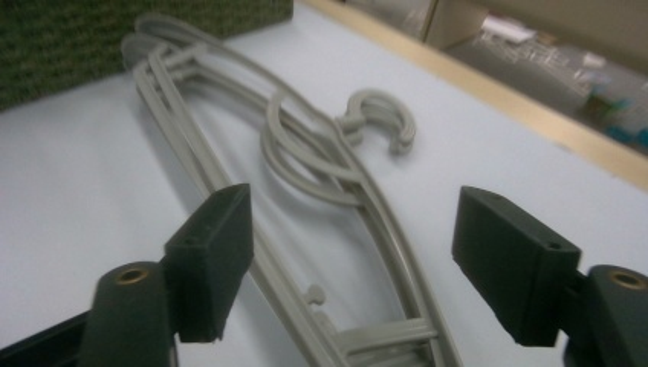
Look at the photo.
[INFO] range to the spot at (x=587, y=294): 6 cm
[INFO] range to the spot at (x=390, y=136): 31 cm
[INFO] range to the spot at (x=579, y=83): 178 cm
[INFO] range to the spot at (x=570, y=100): 167 cm
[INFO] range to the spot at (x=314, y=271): 22 cm
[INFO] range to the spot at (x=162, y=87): 28 cm
